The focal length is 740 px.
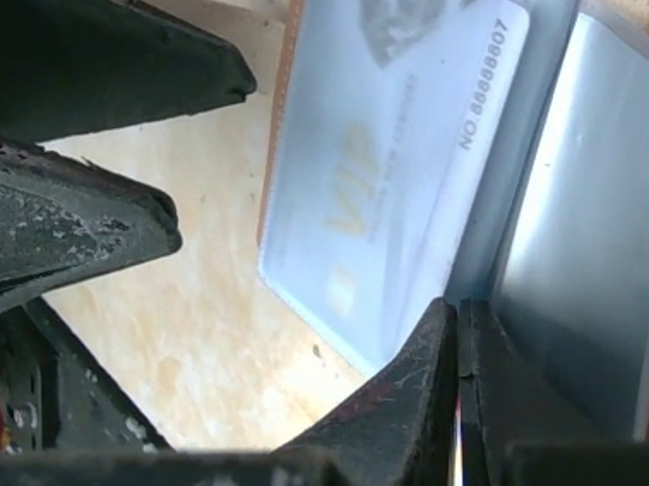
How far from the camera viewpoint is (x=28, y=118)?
192 millimetres

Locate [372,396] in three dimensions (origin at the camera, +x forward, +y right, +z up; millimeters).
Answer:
(96, 6, -19)

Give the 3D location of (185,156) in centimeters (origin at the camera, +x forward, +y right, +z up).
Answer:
(25.8, -4.4, 2.9)

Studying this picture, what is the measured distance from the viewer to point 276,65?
0.674 ft

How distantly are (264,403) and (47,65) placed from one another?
0.116 metres

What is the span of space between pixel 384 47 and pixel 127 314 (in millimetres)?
208

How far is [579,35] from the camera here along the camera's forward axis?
0.389 ft

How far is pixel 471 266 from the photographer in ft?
0.467

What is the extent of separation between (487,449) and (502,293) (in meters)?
0.067

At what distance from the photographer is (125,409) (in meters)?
0.340

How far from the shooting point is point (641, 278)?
11.2cm

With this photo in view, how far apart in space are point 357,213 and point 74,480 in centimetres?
12.8

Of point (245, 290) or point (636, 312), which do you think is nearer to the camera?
point (636, 312)

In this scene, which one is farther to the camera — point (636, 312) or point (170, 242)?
point (170, 242)

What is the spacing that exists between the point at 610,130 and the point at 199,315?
7.18 inches

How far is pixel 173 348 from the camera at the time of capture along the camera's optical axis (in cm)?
29.0

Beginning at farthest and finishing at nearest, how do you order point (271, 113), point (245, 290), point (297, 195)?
point (245, 290), point (271, 113), point (297, 195)

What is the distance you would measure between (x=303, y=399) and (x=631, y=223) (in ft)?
0.430

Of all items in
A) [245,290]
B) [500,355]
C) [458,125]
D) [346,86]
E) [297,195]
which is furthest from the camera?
[245,290]

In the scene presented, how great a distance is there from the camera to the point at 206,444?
0.280m

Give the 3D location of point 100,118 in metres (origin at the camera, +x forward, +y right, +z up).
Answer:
(0.188, -0.051, 0.030)

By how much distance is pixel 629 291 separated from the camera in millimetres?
114

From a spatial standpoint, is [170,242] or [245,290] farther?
[245,290]
